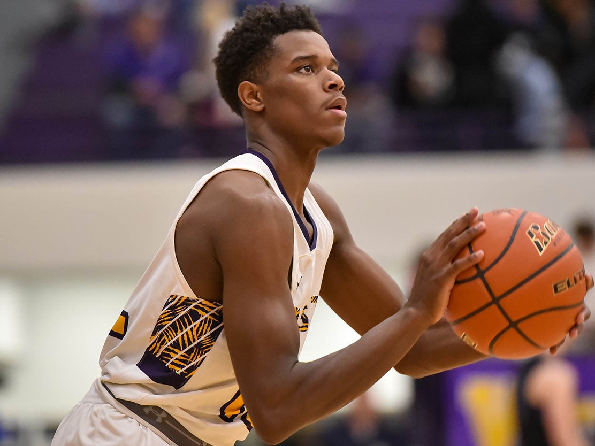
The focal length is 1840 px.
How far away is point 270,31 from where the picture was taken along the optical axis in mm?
6571

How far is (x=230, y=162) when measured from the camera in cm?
616

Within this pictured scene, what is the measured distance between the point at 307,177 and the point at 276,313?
1.16 metres

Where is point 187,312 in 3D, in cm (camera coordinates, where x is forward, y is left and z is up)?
(604, 36, -29)

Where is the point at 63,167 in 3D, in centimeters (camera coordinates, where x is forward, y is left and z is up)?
(1996, 253, 60)

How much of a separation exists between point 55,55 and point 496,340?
18.2 m

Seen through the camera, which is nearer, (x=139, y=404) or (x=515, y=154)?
(x=139, y=404)

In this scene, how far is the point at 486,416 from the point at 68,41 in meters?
11.8

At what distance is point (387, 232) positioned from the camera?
784 inches

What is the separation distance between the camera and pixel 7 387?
21.5 meters

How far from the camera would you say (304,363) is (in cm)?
546

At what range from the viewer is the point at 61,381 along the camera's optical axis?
70.7 feet

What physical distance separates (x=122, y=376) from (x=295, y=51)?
1.30m

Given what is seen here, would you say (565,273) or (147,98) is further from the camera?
(147,98)

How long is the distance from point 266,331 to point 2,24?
2083 cm

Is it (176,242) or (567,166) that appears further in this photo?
(567,166)

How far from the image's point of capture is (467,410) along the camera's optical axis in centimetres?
1361

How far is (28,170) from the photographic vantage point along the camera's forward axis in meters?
19.9

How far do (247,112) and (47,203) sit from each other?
1338 cm

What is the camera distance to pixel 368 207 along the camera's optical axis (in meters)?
19.8

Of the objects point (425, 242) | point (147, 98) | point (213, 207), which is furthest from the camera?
point (147, 98)

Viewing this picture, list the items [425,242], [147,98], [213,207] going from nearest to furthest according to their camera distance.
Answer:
[213,207] < [425,242] < [147,98]

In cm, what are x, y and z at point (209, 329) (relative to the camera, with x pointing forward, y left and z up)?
(602, 29, -35)
